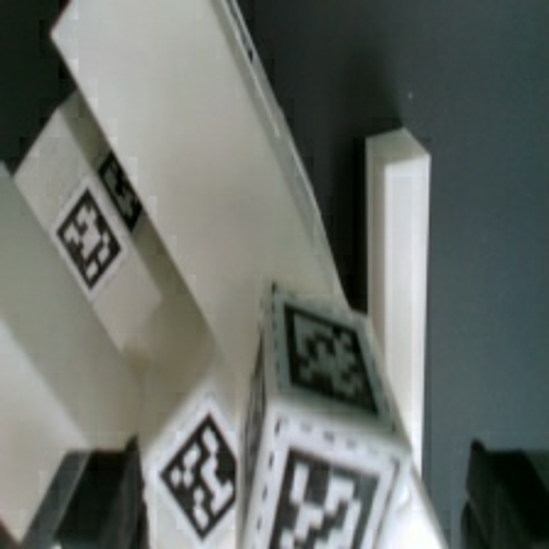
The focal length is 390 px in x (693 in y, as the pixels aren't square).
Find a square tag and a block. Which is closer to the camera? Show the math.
Square tag: pixel (199, 476), depth ≈ 11.7 cm
Block: pixel (398, 167), depth ≈ 17.3 cm
Depths: 11.7 < 17.3
Closer to the camera: square tag
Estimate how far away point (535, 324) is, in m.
0.237
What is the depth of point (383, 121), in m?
0.199
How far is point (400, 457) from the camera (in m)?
0.079
